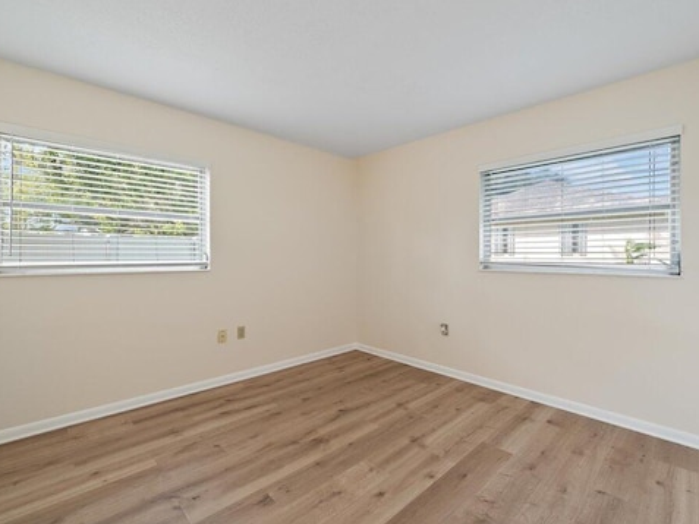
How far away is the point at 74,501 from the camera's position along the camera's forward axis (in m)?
1.75

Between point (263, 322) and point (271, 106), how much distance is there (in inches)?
78.8

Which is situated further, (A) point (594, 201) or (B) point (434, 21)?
(A) point (594, 201)

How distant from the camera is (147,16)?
5.96ft

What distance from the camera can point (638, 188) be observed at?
2.38 m

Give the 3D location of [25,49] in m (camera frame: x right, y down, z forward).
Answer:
(-1.91, -1.26, 2.12)

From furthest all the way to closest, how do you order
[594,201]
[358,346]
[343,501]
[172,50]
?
[358,346]
[594,201]
[172,50]
[343,501]

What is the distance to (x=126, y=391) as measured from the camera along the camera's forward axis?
108 inches

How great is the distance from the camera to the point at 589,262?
8.54 ft

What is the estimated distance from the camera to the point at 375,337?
13.9 ft

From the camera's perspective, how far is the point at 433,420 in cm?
256

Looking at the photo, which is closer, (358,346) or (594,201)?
(594,201)

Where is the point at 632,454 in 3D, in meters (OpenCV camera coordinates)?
(1.67, 1.13, 2.10)

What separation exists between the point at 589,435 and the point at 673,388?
23.3 inches

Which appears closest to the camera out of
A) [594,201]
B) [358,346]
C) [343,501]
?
[343,501]

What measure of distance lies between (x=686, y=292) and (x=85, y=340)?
3.99 metres

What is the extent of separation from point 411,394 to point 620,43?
110 inches

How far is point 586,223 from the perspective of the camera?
2613 mm

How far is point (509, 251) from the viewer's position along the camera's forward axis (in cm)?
308

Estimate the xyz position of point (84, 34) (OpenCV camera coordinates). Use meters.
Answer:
(-1.46, -1.26, 1.97)

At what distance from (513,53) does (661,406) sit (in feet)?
7.95

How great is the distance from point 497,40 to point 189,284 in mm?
2848

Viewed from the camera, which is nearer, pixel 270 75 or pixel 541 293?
pixel 270 75
